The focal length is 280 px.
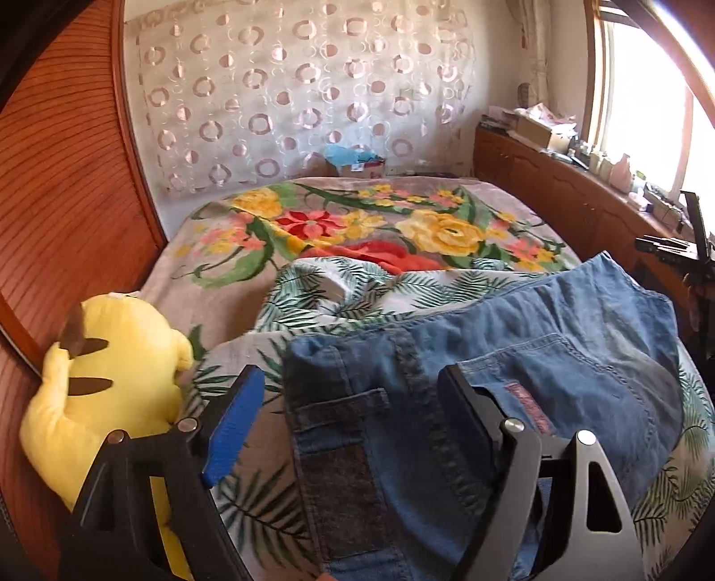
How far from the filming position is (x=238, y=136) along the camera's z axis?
1.403 meters

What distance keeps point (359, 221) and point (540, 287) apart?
0.757m

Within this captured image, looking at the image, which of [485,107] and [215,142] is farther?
[485,107]

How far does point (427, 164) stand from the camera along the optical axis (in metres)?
1.773

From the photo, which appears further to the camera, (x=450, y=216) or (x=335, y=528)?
(x=450, y=216)

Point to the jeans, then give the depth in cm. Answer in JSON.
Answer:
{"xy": [514, 358], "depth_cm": 17.0}

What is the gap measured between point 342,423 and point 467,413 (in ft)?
0.285

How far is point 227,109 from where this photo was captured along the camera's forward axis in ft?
4.136

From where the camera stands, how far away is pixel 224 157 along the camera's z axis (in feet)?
4.819

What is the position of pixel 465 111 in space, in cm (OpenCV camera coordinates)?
(83.3, -137.3, 153.8)

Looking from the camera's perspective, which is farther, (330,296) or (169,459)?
(330,296)

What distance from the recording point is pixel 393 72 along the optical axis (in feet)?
4.283

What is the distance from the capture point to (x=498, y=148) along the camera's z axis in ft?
4.988

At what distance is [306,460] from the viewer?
0.463 ft

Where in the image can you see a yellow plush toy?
(112, 380)

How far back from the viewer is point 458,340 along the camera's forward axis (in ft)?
0.571

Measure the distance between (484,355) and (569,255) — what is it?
0.975m

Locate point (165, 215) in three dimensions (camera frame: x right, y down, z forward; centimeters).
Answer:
(-133.3, -61.4, 159.1)

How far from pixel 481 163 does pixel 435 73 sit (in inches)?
30.51

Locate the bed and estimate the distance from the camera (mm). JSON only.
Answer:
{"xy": [188, 277], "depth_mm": 612}
